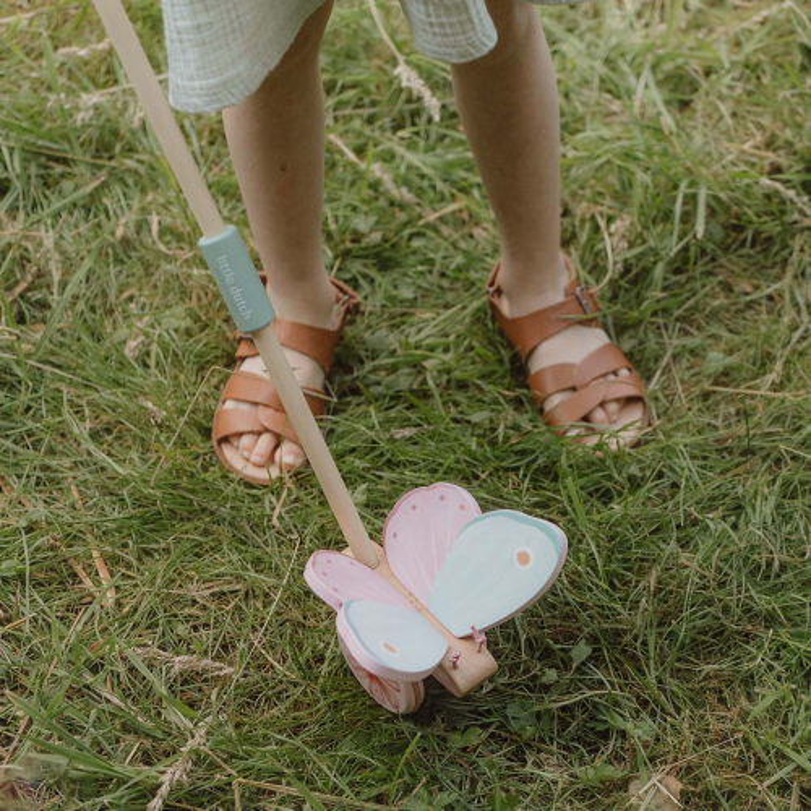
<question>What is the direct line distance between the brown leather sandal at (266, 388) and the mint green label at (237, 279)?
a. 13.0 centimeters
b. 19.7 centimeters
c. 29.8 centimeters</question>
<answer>c</answer>
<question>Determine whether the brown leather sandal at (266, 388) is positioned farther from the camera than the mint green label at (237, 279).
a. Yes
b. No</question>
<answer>a</answer>
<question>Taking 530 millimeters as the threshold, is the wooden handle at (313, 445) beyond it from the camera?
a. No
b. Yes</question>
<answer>b</answer>
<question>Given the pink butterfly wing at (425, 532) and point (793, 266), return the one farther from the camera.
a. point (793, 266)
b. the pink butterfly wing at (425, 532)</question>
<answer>a</answer>
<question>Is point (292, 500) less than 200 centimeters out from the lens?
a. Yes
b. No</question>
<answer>a</answer>
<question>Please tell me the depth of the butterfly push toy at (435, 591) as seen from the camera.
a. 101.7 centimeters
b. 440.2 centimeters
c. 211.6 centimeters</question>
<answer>a</answer>
